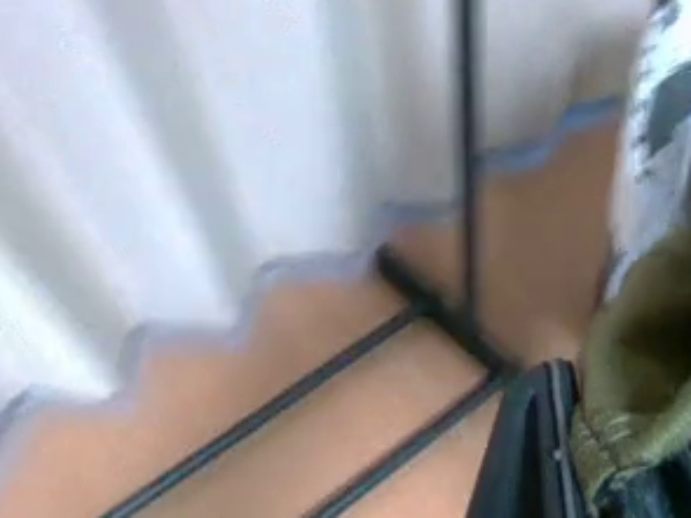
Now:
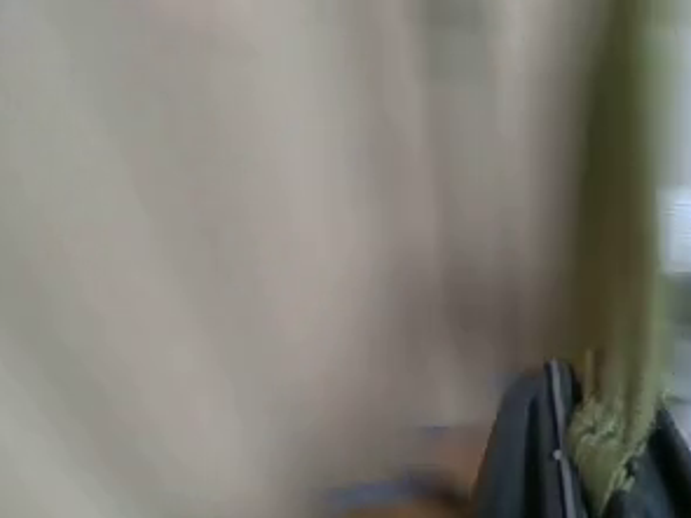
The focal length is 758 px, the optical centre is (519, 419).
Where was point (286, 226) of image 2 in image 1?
out of view
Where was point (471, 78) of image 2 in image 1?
out of view
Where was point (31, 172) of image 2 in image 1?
out of view
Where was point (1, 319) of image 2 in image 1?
out of view
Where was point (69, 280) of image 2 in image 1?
out of view
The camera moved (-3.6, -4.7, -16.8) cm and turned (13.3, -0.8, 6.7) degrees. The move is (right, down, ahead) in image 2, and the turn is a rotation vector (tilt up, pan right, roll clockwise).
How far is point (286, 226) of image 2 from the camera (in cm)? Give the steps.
Match in image 1: out of view, so can't triangulate
Depth by eye ≈ 92.5 cm
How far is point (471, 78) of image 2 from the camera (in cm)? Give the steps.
Match in image 1: out of view, so can't triangulate
Depth by eye ≈ 99.8 cm
